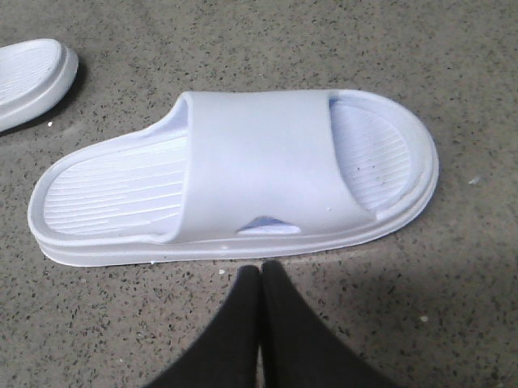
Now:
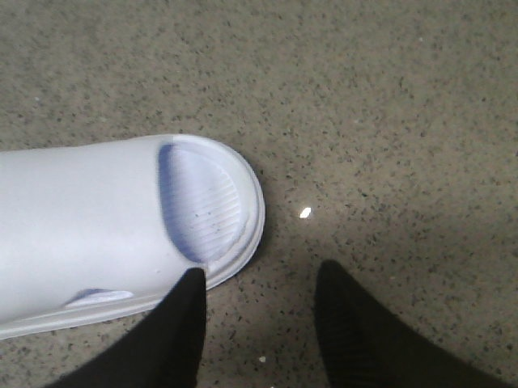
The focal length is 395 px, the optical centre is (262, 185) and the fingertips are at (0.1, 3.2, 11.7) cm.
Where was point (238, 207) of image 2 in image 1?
[407, 161]
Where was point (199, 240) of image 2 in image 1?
[362, 192]
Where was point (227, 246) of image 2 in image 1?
[396, 198]
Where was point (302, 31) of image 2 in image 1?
out of view
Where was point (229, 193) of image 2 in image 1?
[397, 148]
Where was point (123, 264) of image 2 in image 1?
[298, 198]
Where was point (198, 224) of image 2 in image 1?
[361, 177]
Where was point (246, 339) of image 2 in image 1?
[406, 296]
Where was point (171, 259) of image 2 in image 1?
[343, 200]
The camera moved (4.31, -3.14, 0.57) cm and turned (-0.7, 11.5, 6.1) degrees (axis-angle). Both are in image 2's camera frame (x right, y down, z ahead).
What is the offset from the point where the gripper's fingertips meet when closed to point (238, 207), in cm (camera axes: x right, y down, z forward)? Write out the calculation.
Match in image 1: (407, 161)
Lens distortion: small
With the camera's turn undone = (407, 161) rotated by (0.7, -11.5, -6.1) degrees = (319, 147)
Shift in x = 319 - 238 = 81 px
Pixels from centre = 319 - 262 = 57 px
Depth = (focal length * move right - pixels from centre * move ahead) / shift = (395 * 4.31 - 57 * 0.57) / 81 = (1702.45 - 32.49) / 81 = 1669.96 / 81 = 20.6 cm
Right of the camera = (x - centre x) * depth / focal length = (238 - 262) * 20.6 / 395 = -1.3 cm
Down from the camera = (y - centre y) * depth / focal length = (207 - 185) * 20.6 / 395 = 1.1 cm
Offset = (right, down, depth) - fingertips = (-1.3, 1.1, 20.6) - (0.1, 3.2, 11.7) = (-1.4, -2.1, 8.9) cm
Between the fingers? no
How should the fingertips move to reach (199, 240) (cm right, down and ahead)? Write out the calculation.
Match in image 1: (362, 192)
Lens distortion: small
With the camera's turn undone = (362, 192) rotated by (0.7, -11.5, -6.1) degrees = (281, 181)
Shift in x = 281 - 199 = 82 px
Pixels from centre = 281 - 262 = 19 px
Depth = (focal length * move right - pixels from centre * move ahead) / shift = (395 * 4.31 - 19 * 0.57) / 82 = (1702.45 - 10.83) / 82 = 1691.62 / 82 = 20.6 cm
Right of the camera = (x - centre x) * depth / focal length = (199 - 262) * 20.6 / 395 = -3.3 cm
Down from the camera = (y - centre y) * depth / focal length = (240 - 185) * 20.6 / 395 = 2.9 cm
Offset = (right, down, depth) - fingertips = (-3.3, 2.9, 20.6) - (0.1, 3.2, 11.7) = (-3.4, -0.3, 8.9) cm
Between the fingers? no
